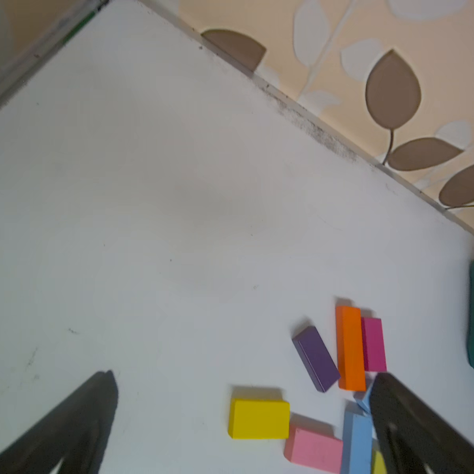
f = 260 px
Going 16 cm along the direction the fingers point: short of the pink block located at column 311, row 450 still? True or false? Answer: False
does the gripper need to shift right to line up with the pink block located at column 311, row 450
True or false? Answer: True
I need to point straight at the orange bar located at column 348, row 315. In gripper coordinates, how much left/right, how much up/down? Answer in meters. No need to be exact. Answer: 0.13 m right / 0.14 m down
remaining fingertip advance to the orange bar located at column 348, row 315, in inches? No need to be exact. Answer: Roughly 7 in
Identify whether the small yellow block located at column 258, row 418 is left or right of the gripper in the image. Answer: Right
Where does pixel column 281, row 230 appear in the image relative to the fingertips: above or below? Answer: Above
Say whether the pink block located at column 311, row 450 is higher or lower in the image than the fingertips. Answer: Lower
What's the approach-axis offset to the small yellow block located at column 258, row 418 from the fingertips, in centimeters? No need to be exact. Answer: Roughly 9 cm
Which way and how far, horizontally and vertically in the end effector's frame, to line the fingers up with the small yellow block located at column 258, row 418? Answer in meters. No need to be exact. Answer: 0.01 m right / 0.18 m down
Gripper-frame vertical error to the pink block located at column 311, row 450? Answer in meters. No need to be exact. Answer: 0.21 m down
